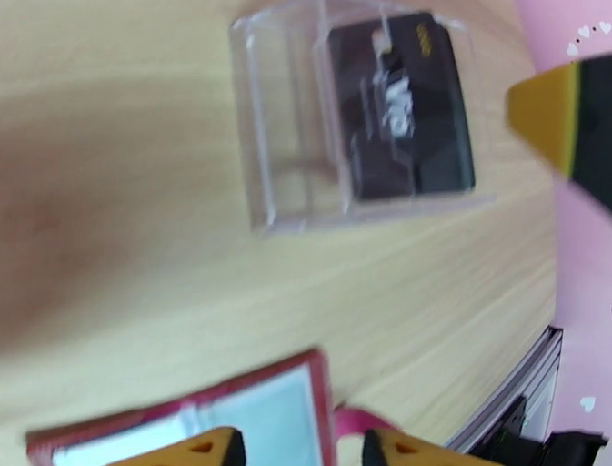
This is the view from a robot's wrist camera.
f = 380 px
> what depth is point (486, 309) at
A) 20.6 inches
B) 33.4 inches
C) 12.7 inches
C)
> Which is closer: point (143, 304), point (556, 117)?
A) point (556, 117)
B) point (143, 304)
A)
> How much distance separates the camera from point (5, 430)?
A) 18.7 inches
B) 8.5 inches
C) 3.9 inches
C)
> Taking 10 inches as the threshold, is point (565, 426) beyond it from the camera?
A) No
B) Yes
B)
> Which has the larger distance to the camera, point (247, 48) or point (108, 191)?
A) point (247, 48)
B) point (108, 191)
A)
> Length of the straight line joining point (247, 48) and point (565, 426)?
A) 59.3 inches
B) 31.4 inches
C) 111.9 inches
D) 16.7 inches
B)
